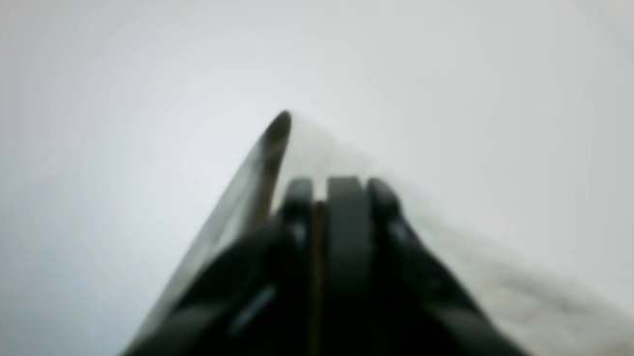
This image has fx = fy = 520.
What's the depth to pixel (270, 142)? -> 19.2 cm
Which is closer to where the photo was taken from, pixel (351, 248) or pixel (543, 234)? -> pixel (351, 248)
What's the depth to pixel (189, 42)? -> 19.9 cm
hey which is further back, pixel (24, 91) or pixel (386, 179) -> pixel (386, 179)
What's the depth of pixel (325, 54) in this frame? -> 22.2 cm
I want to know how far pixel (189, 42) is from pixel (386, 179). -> 8.9 cm
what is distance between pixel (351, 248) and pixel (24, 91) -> 12.5 cm
